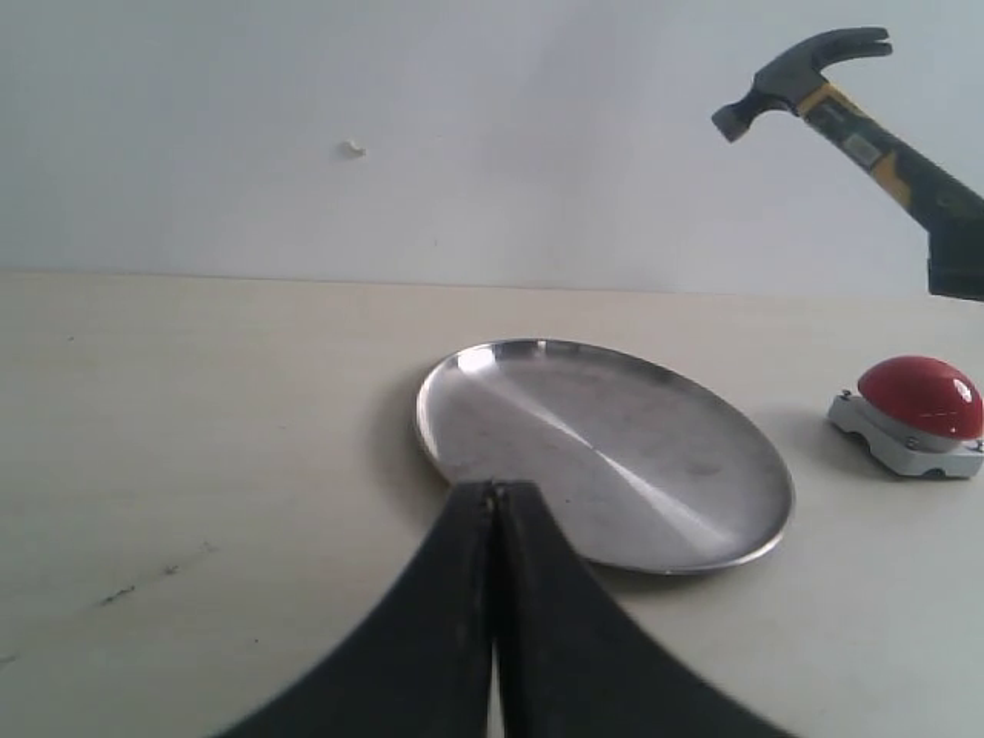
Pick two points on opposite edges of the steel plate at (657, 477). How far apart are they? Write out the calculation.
Physical span ≈ 26.1 cm
Opposite edges: (441, 363), (775, 543)
Span in the image = √((775 - 441)² + (543 - 363)²) = 379 px
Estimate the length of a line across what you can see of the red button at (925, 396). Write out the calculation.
Physical span ≈ 5.7 cm
Opposite edges: (910, 426), (943, 362)
Span in the image = √((943 - 910)² + (426 - 362)²) = 72 px
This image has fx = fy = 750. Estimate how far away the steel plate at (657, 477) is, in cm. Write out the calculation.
Depth = focal length · physical span / span in the image = 750 · 26.1 / 379 = 51.6 cm
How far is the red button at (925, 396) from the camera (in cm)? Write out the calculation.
Depth = focal length · physical span / span in the image = 750 · 5.7 / 72 = 59.4 cm
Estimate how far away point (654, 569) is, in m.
0.41
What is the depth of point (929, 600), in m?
0.45
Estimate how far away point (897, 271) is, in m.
0.94
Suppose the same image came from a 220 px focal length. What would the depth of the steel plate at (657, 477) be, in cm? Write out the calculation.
Depth = focal length · physical span / span in the image = 220 · 26.1 / 379 = 15.2 cm
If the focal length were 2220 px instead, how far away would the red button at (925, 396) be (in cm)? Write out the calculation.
Depth = focal length · physical span / span in the image = 2220 · 5.7 / 72 = 175.8 cm
